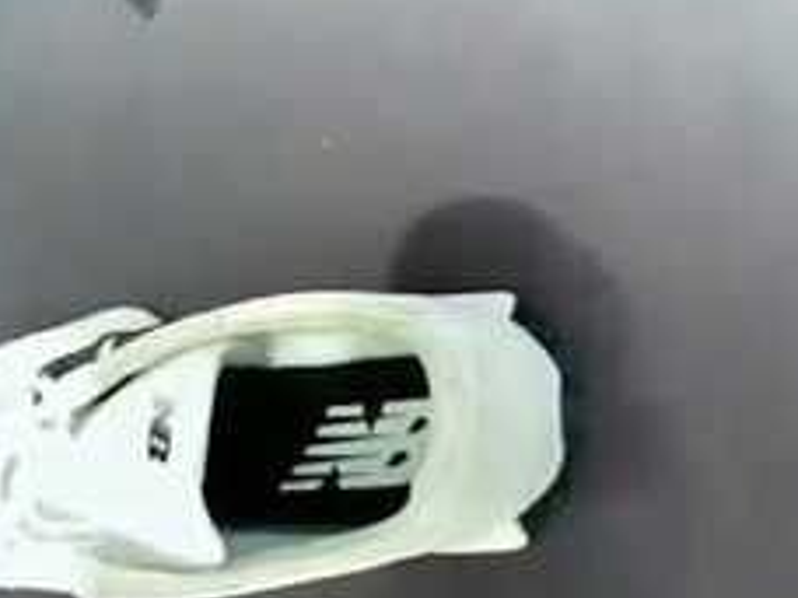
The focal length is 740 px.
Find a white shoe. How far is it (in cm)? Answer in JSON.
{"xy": [295, 438], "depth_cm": 24.2}
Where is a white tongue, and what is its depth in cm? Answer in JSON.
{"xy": [138, 445], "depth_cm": 19.0}
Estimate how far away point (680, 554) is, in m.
0.262
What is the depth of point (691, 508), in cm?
26.3
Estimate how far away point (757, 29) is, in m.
0.267
